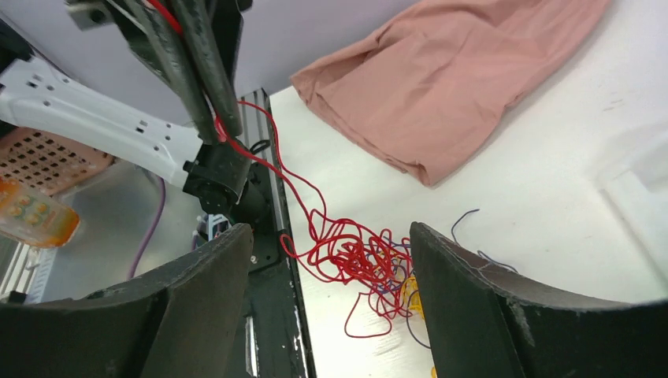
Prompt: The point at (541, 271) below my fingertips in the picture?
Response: yes

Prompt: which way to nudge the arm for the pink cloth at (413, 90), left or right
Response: right

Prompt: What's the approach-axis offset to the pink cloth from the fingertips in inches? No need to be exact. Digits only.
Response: 15

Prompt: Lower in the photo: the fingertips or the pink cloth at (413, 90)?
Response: the fingertips

